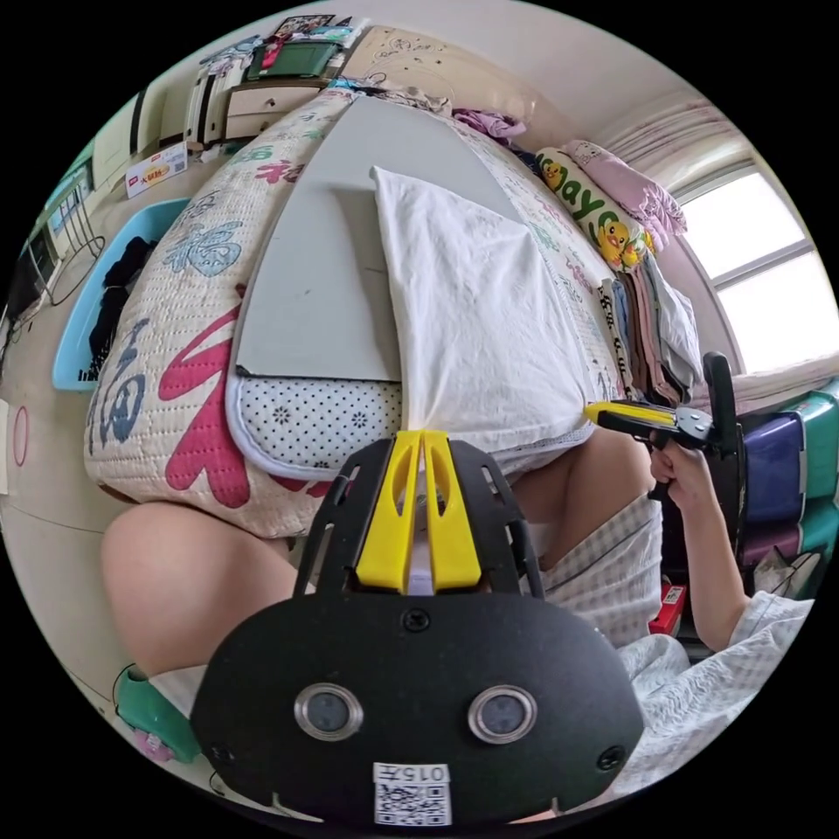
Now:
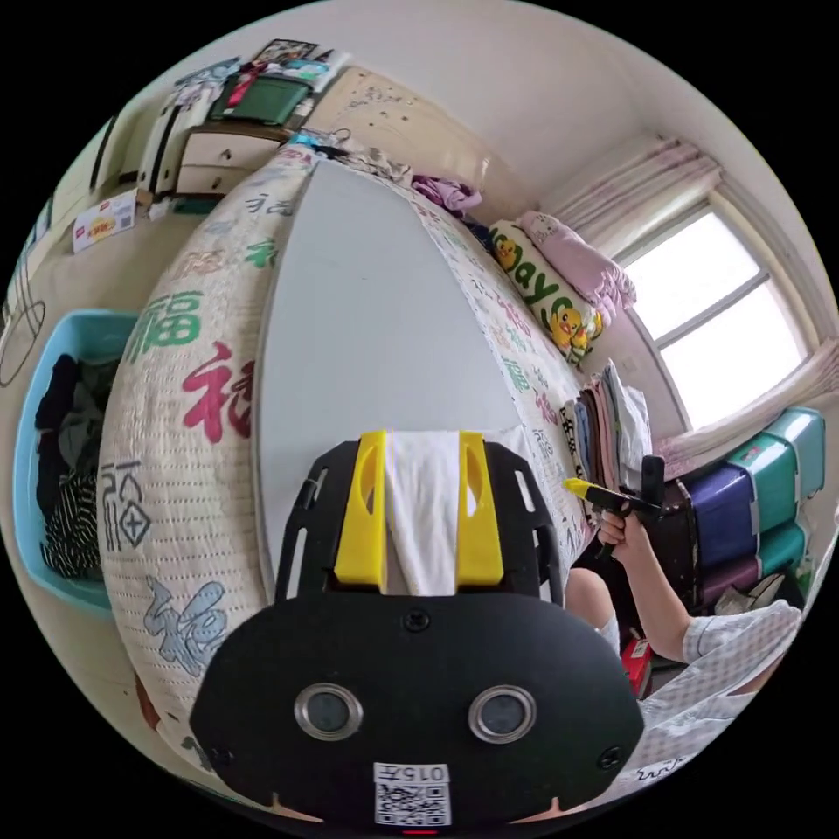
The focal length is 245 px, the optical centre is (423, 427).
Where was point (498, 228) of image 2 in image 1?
[544, 154]
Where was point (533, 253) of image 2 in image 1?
[579, 173]
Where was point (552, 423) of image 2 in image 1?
[586, 289]
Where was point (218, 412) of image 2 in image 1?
[279, 175]
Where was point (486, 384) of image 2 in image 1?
[502, 216]
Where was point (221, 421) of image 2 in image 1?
[279, 178]
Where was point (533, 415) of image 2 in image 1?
[561, 268]
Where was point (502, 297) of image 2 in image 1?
[542, 200]
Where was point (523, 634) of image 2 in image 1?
on the gripper
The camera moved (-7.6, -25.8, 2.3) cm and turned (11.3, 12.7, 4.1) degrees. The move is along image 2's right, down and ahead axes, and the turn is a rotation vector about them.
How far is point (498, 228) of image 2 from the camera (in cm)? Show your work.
Same point in image 1: (544, 154)
Lens distortion: too large to triangulate
Depth ~ 123.1 cm
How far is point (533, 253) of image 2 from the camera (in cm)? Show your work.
Same point in image 1: (579, 173)
Lens distortion: too large to triangulate
Depth ~ 109.4 cm
